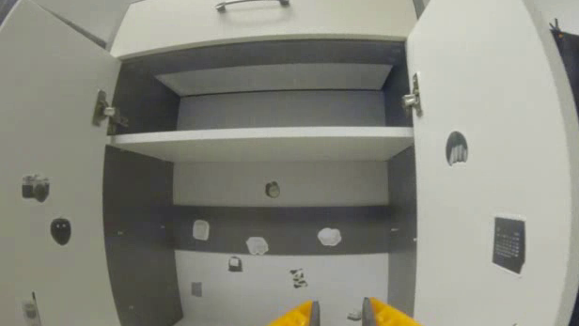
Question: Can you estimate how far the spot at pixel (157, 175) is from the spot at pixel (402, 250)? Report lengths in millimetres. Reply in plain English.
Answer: Straight-line distance, the spot at pixel (402, 250) to the spot at pixel (157, 175): 512 mm.

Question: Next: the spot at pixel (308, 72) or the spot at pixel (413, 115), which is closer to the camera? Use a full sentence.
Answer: Of the spot at pixel (308, 72) and the spot at pixel (413, 115), the lower depth value goes to the spot at pixel (413, 115).

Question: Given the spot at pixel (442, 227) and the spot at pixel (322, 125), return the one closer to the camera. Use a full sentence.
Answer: Out of the spot at pixel (442, 227) and the spot at pixel (322, 125), closest to the camera is the spot at pixel (442, 227).

